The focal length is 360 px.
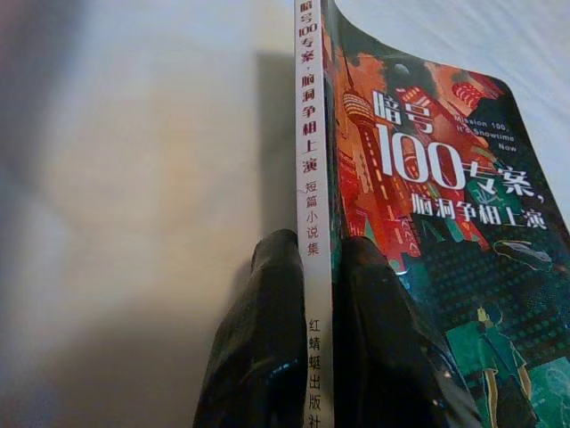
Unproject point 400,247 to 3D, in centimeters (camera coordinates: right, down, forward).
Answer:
(3.8, 1.1, 12.2)

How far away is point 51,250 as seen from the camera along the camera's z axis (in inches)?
4.03

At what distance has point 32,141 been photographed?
11.4 centimetres

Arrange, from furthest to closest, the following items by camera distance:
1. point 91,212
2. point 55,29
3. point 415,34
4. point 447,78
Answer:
point 415,34
point 447,78
point 55,29
point 91,212

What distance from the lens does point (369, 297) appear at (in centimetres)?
6.8

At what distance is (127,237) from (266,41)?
0.378 ft

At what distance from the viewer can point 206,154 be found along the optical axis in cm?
13.2

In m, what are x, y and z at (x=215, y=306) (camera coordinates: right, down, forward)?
(-0.021, 0.027, 0.108)

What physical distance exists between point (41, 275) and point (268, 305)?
2.84 inches

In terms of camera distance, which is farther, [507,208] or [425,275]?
[507,208]

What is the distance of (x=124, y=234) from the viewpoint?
4.36 inches

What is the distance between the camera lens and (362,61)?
0.525 ft

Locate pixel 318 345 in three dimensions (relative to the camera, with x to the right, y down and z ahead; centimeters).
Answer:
(0.6, 2.7, 7.5)

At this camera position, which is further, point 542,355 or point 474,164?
point 474,164

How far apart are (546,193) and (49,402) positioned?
0.649 ft

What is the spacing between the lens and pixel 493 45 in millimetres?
257

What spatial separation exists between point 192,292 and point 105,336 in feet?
0.08

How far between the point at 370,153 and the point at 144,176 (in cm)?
8.1

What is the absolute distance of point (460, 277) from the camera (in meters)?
0.13

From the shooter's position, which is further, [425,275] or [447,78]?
[447,78]

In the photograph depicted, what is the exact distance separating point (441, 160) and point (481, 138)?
29mm

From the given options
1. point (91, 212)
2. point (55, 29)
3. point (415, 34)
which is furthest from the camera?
point (415, 34)

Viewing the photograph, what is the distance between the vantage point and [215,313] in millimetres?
107
